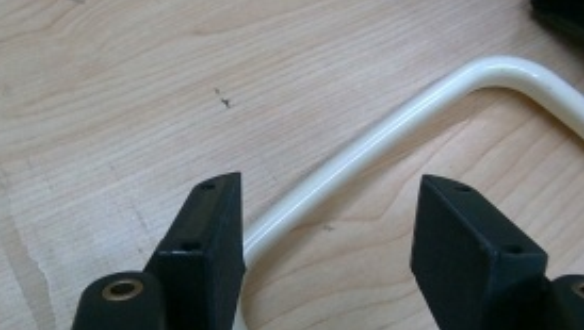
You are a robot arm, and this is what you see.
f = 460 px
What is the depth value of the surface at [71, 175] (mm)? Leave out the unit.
176
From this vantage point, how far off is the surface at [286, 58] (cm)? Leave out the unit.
20.0
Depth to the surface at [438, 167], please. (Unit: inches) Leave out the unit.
7.1
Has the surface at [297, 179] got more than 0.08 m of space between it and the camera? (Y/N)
Y
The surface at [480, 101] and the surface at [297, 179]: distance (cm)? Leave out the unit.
8.4
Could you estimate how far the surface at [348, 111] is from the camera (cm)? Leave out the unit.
19.0
